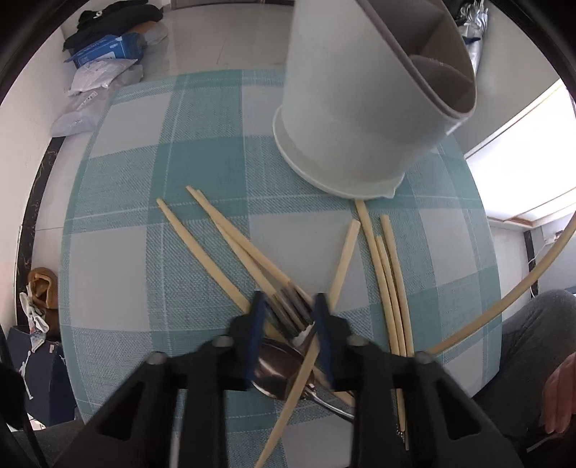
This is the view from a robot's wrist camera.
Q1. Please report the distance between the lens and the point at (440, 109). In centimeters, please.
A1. about 6.2 centimeters

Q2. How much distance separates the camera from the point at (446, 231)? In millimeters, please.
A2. about 177 millimeters

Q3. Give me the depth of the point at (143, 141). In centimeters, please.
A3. about 14.5 centimeters

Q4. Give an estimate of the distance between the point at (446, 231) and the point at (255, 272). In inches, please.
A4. about 7.2 inches

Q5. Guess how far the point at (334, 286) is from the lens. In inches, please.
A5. about 5.7 inches

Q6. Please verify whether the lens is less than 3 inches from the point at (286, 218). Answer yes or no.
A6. no

